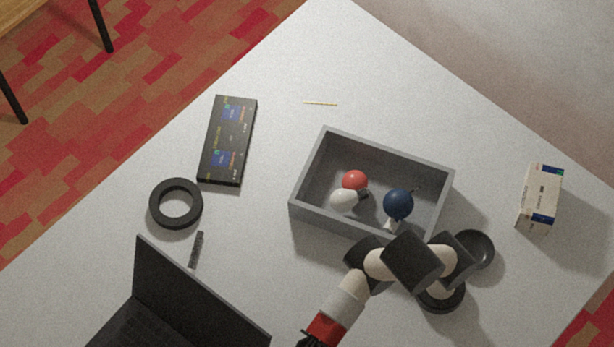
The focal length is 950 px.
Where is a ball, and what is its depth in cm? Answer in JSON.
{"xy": [398, 204], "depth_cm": 193.6}
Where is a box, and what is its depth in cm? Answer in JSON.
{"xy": [226, 141], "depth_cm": 209.0}
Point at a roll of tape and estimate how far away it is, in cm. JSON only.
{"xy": [168, 188], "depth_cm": 204.3}
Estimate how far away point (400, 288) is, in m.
1.948
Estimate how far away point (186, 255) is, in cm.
199.2
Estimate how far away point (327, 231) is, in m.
2.010
